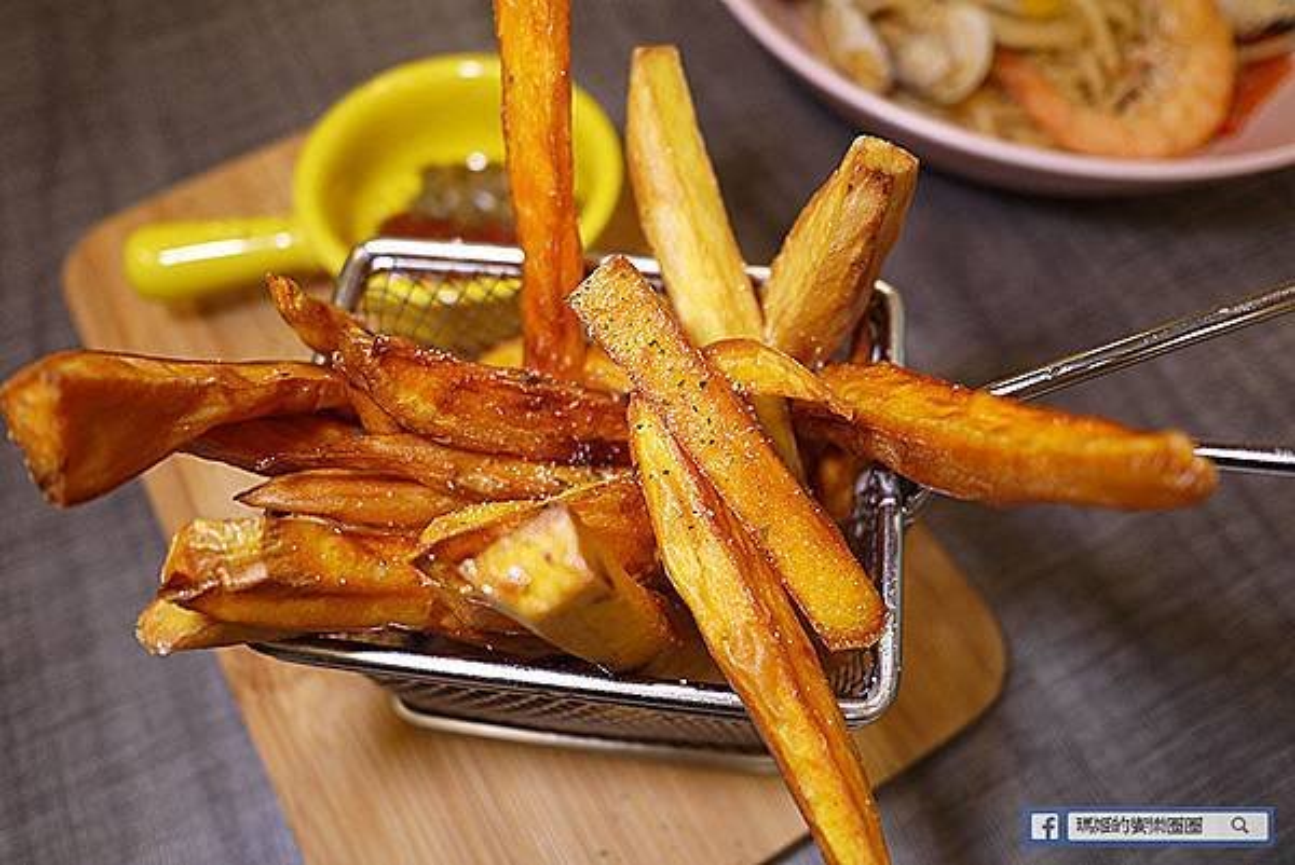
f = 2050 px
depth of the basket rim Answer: 356 mm
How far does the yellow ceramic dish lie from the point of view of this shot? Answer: 483 mm
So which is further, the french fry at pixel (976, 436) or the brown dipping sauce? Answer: the brown dipping sauce
